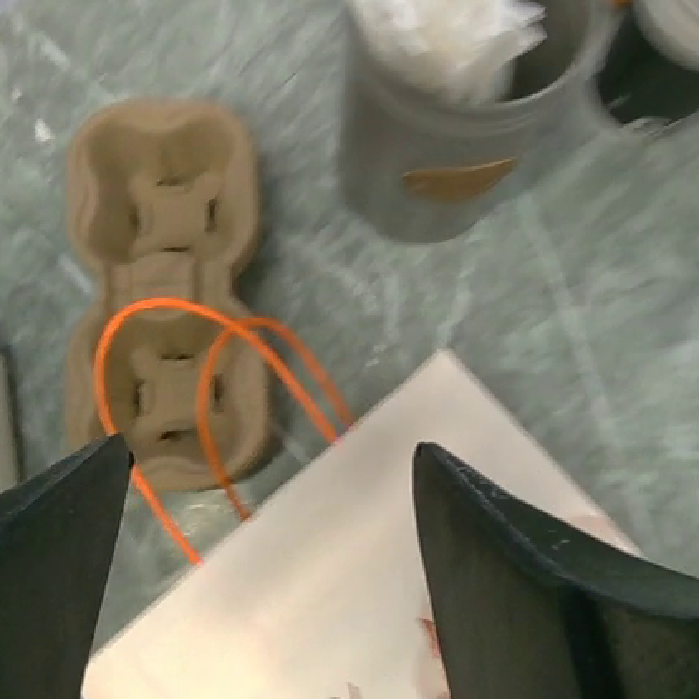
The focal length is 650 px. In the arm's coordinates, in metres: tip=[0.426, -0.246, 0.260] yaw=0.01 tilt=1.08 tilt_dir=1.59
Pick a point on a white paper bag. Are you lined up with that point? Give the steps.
White paper bag: at (290, 656)
Going straight down, the gripper lands at: (287, 477)
Error right in the image ≈ 0.002 m
Error up in the image ≈ -0.070 m
Image right, in the arm's axes = (cos(yaw), sin(yaw)) = (cos(0.01), sin(0.01)) = (1.000, 0.010)
Image up, in the arm's axes = (-sin(yaw), cos(yaw)) = (-0.010, 1.000)
Move = error right × image right + error up × image up = 0.002 × (1.000, 0.010) + (-0.070) × (-0.010, 1.000) = (0.003, -0.070) m
Target = tip + move = (0.426, -0.246) + (0.003, -0.070) = (0.429, -0.316) m
Distance to move = √(0.003² + (-0.070)²) = 0.070 m
Lined up (within 0.02 m)? 0.070 ≥ 0.02, so no
